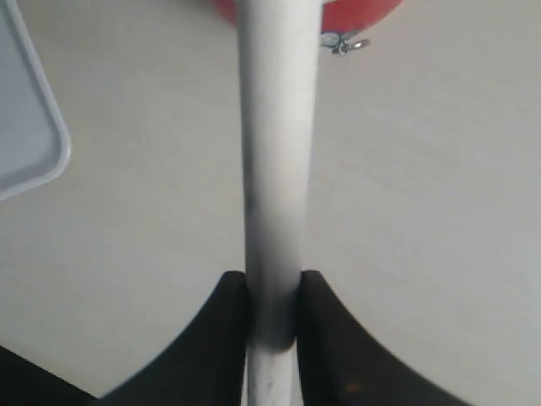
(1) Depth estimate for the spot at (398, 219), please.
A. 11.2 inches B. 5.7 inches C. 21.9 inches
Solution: A
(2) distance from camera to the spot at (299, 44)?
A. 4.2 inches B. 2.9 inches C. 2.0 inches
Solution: B
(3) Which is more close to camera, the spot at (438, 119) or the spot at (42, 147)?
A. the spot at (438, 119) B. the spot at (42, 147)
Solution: A
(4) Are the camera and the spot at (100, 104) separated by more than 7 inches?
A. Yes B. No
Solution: A
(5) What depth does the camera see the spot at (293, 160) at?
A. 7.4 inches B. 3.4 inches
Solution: B
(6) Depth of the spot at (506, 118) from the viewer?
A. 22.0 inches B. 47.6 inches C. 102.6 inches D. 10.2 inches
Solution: D
